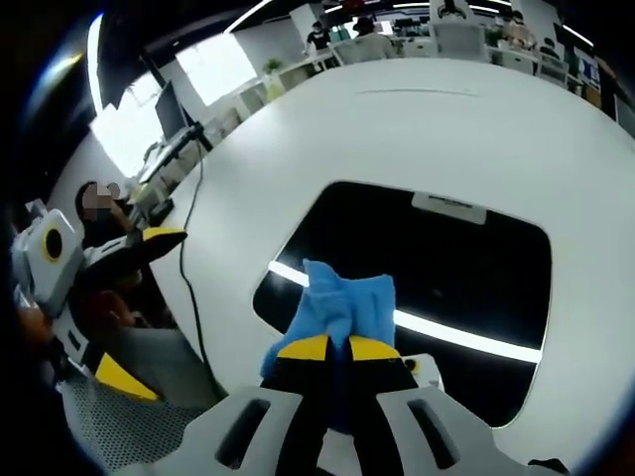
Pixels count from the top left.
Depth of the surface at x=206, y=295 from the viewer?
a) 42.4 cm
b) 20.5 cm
b)
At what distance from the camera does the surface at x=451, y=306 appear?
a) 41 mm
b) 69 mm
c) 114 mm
c)
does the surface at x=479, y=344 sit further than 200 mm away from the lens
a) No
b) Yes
a)
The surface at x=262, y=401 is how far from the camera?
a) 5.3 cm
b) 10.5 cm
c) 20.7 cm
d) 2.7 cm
a)
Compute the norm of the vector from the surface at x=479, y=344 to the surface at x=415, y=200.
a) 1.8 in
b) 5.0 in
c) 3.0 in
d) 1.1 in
b)
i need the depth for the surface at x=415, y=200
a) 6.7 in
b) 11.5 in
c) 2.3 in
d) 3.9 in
a)
